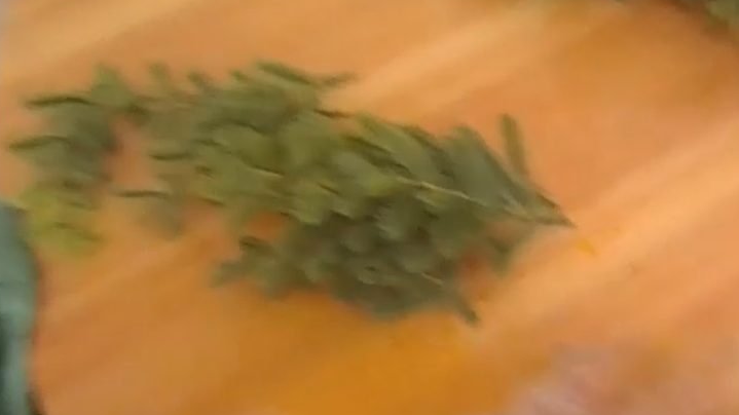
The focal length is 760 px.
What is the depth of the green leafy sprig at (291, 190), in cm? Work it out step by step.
Opposite edges: (43, 124), (571, 225)
True size ≈ 25.9 cm
Apparent size = √((571 − 43)² + (225 − 124)²) = 538 px
Depth = focal length × true size ÷ apparent size = 760 × 25.9 ÷ 538 = 36.6 cm
